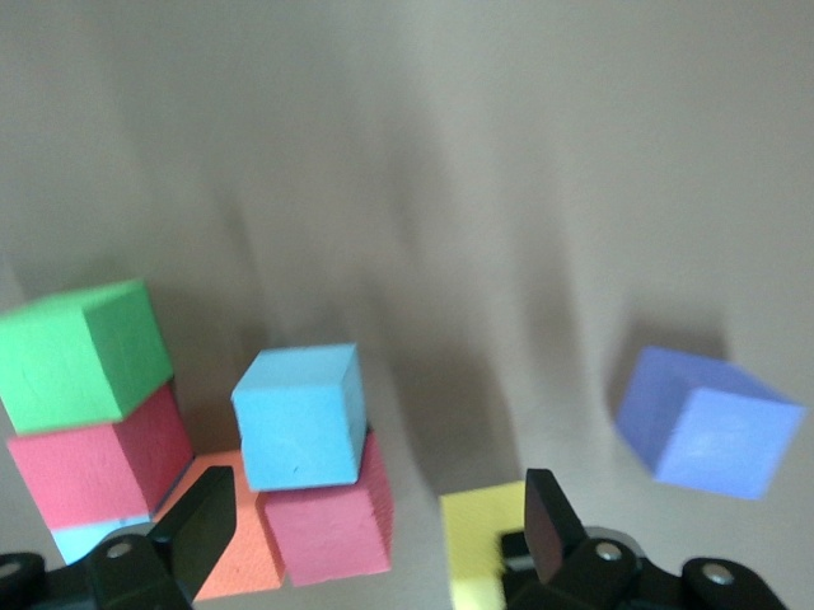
**Question:** If the pink block at pixel (x=108, y=470) were moved to the opposite side of the gripper, would it then be to the left of the gripper from the camera's view?
**Answer:** no

**Question:** Scanning the photo from its left edge to its right, does the centre come before or after the light blue block at pixel (x=78, y=540)?
**Answer:** after

**Question:** Would an arrow drawn from the gripper pointing away from the green block at pixel (x=83, y=352) aim to the left or right?
**Answer:** right

